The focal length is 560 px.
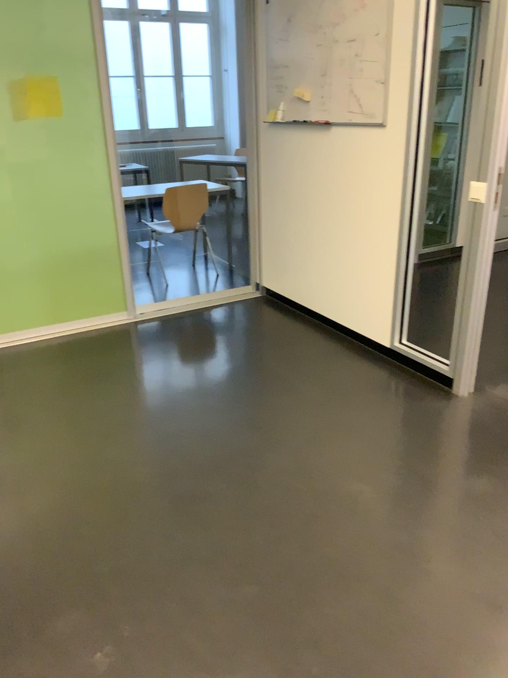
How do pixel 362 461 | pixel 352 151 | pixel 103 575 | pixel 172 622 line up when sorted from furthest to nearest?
pixel 352 151
pixel 362 461
pixel 103 575
pixel 172 622

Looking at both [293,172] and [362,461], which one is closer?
[362,461]

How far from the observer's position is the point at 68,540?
200 centimetres

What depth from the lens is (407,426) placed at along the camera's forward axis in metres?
2.64

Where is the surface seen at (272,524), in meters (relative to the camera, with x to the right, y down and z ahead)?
(0.07, 0.70, 2.06)

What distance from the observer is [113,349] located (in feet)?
11.7

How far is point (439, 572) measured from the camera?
1.83 metres

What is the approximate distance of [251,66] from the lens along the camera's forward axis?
154 inches

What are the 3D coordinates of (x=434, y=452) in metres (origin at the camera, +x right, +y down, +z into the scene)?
(0.78, 0.52, 2.44)

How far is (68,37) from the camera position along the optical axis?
11.0 feet

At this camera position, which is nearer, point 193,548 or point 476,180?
point 193,548

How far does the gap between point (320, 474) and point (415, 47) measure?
2.03 m

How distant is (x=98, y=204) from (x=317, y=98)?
5.14ft

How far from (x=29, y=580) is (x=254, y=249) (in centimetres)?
304

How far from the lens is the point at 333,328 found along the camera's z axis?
12.5 ft

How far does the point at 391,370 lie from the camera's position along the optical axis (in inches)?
126

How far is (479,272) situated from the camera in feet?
8.65

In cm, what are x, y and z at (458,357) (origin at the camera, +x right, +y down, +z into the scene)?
(102, 13, 281)

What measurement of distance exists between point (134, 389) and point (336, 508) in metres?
1.38

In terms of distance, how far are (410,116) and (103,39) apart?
1984 millimetres

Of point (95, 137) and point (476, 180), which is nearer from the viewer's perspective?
point (476, 180)

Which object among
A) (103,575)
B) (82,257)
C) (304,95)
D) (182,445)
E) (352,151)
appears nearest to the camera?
(103,575)

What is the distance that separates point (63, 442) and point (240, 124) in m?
2.76
